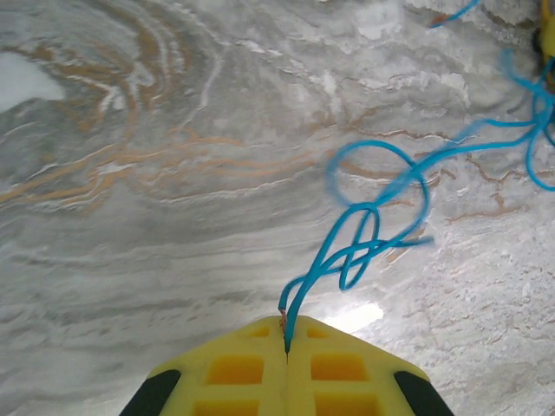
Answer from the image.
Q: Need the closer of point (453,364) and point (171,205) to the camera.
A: point (171,205)
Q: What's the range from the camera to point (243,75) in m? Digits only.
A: 0.123
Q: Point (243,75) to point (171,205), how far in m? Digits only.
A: 0.053
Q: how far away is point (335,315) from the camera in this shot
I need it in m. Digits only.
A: 0.132
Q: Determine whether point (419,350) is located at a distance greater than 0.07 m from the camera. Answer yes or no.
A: yes
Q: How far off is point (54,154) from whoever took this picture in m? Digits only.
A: 0.106
